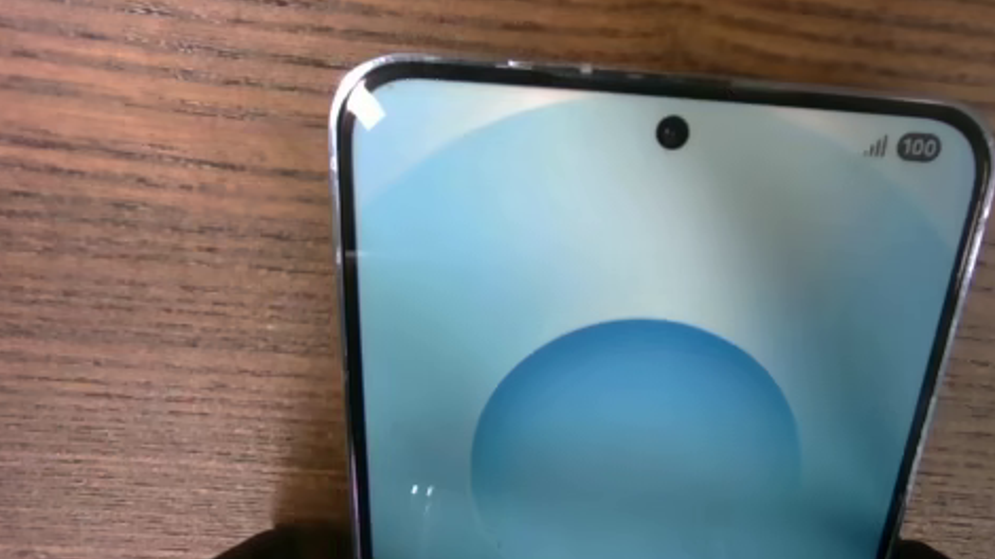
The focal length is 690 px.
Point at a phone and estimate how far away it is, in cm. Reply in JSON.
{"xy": [657, 255], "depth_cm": 7.7}
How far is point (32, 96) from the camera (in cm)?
7.6
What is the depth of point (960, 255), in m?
0.080
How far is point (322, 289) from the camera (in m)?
0.085
